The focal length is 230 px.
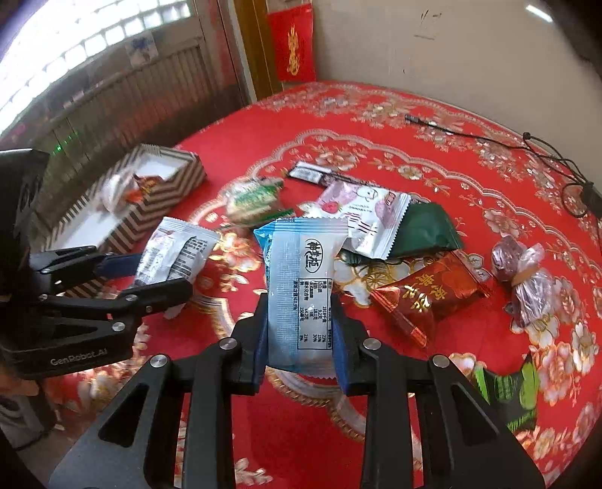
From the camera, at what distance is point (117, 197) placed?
244mm

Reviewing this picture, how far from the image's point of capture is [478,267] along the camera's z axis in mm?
148

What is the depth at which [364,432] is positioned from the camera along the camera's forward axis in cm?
9.9

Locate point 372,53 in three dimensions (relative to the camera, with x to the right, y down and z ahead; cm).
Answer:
(18.5, -48.2, 40.4)

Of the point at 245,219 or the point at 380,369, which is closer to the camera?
the point at 380,369

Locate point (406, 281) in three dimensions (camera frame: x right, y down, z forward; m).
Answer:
(0.068, 0.022, 0.134)

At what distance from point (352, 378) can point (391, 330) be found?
0.083 m

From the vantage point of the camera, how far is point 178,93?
0.463 m

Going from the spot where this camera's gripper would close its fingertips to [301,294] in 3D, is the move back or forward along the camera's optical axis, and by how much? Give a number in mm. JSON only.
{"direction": "back", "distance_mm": 28}

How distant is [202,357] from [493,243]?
23.5cm

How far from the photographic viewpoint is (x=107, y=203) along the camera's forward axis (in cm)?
24.6

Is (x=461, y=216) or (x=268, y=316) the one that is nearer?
(x=268, y=316)

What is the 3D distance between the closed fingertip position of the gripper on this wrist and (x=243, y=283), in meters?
0.062

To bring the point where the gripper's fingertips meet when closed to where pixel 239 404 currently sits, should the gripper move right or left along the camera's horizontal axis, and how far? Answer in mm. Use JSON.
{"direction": "left", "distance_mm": 38}

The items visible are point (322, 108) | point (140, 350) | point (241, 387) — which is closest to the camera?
point (241, 387)

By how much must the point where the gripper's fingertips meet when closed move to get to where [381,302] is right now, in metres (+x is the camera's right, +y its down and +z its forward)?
(0.052, -0.001, 0.008)

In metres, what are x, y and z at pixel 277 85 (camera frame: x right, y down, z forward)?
(-0.070, -0.540, 0.637)

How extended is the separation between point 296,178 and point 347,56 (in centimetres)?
49.7

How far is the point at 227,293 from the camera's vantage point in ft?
0.555

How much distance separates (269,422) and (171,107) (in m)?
0.685

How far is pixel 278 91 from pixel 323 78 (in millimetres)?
189

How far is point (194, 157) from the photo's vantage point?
0.241 metres

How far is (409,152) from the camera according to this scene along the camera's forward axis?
9.93 inches

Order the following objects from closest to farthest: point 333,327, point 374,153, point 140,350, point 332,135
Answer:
point 333,327 → point 140,350 → point 374,153 → point 332,135

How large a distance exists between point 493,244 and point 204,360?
234 millimetres

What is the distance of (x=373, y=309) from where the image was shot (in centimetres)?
14.7
